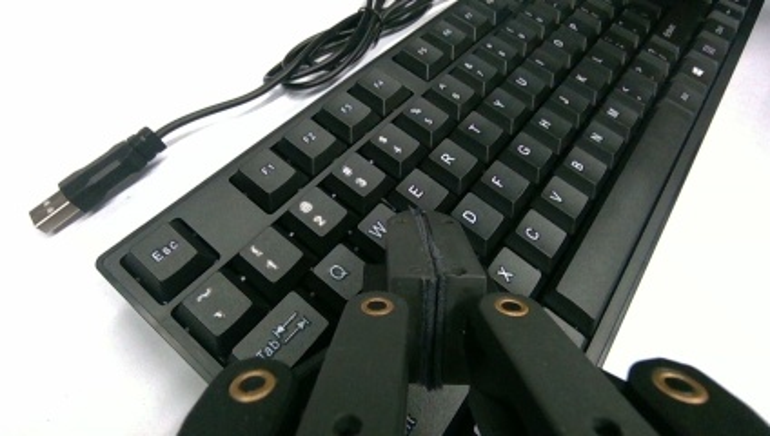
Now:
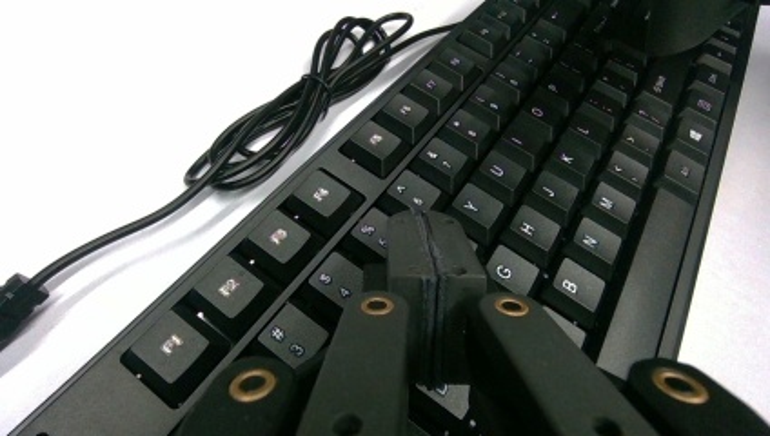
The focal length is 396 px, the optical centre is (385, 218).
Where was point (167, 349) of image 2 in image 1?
[264, 172]
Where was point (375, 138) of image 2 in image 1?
[421, 50]
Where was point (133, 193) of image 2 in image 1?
[222, 88]
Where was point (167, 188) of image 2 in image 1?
[249, 86]
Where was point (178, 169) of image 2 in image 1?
[257, 74]
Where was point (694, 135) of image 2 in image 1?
[696, 71]
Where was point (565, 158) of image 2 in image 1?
[580, 78]
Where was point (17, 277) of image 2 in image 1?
[146, 128]
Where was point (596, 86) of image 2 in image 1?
[612, 28]
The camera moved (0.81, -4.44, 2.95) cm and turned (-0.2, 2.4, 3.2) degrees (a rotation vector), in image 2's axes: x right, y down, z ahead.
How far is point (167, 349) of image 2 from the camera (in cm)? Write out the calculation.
Same point in image 1: (264, 172)
Lens distortion: small
Corrected for the turn = (264, 172) rotated by (0.2, -2.4, -3.2) degrees = (243, 177)
Shift in y = 177 - 349 = -172 px
Pixels from centre = 177 - 218 = -41 px
Depth = (focal length * move down - pixels from centre * move ahead) / shift = (396 * (-4.44) - (-41) * 2.95) / (-172) = (-1758.24 - (-120.95)) / (-172) = -1637.29 / (-172) = 9.5 cm
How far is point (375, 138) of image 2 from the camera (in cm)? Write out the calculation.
Same point in image 1: (421, 50)
Lens distortion: small
Corrected for the turn = (421, 50) rotated by (0.2, -2.4, -3.2) degrees = (395, 47)
Shift in y = 47 - 138 = -91 px
Pixels from centre = 47 - 218 = -171 px
Depth = (focal length * move down - pixels from centre * move ahead) / shift = (396 * (-4.44) - (-171) * 2.95) / (-91) = (-1758.24 - (-504.45)) / (-91) = -1253.79 / (-91) = 13.8 cm
